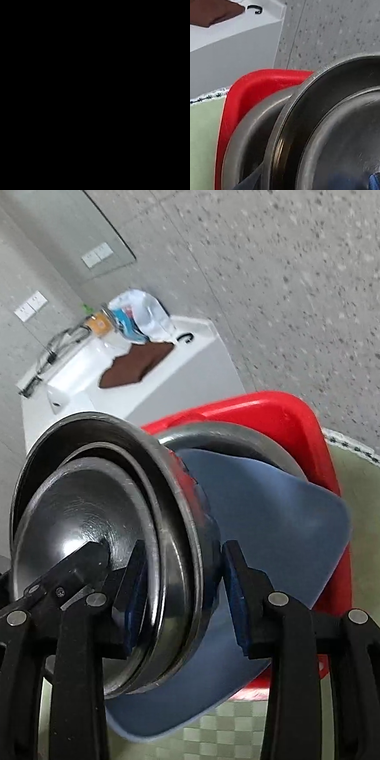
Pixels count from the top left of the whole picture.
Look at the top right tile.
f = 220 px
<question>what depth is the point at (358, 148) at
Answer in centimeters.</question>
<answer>11.2 cm.</answer>
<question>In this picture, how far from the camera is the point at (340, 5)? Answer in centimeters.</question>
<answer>38.9 cm.</answer>
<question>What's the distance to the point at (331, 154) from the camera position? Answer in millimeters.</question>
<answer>103 mm.</answer>
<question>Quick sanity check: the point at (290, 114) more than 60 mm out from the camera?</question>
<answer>Yes.</answer>
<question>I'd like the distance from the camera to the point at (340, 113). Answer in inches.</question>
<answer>4.3 in.</answer>
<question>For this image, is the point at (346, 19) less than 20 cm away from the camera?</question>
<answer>No.</answer>
